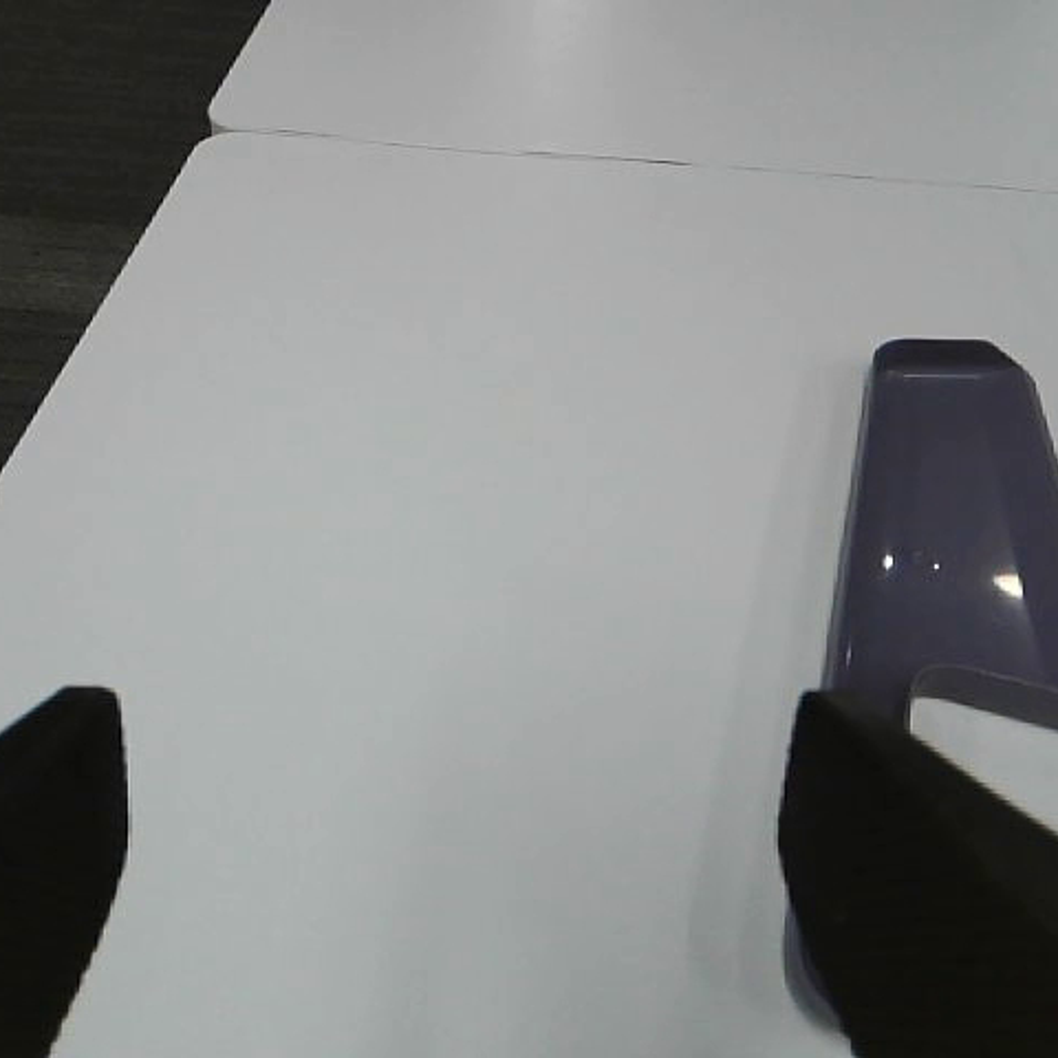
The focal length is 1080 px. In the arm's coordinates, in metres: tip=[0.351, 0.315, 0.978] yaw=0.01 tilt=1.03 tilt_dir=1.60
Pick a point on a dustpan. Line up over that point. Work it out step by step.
Dustpan: pixel (962, 530)
Going straight down, the gripper lands: below the picture
Offset right in the picture ≈ 0.209 m
Offset up in the picture ≈ 0.216 m
Picture right, in the arm's axes = (cos(yaw), sin(yaw)) = (cos(0.01), sin(0.01)) = (1.000, 0.010)
Picture up, in the arm's axes = (-sin(yaw), cos(yaw)) = (-0.010, 1.000)
Move = offset right · picture right + offset up · picture up = 0.209 · (1.000, 0.010) + 0.216 · (-0.010, 1.000) = (0.207, 0.218) m
Target = tip + move = (0.351, 0.315) + (0.207, 0.218) = (0.558, 0.533) m
Distance to move = √(0.207² + 0.218²) = 0.301 m
Lined up before moving (within 0.02 m)? 0.301 ≥ 0.02, so no
